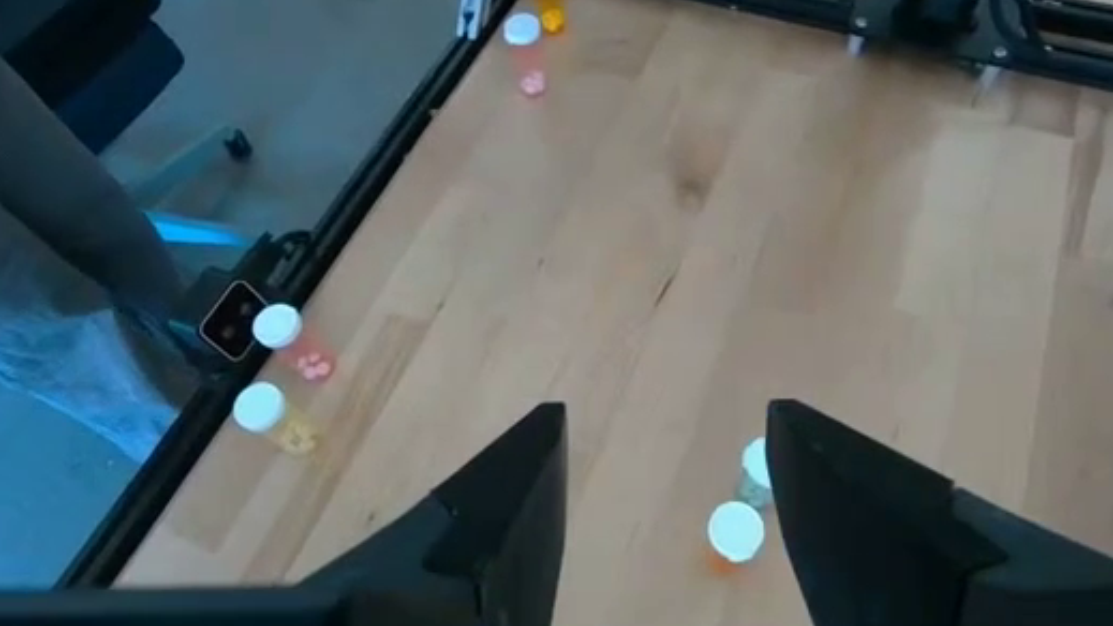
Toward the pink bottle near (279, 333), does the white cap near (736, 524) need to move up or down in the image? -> up
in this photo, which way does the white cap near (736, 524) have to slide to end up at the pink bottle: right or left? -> left
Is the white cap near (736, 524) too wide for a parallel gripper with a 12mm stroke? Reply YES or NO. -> YES
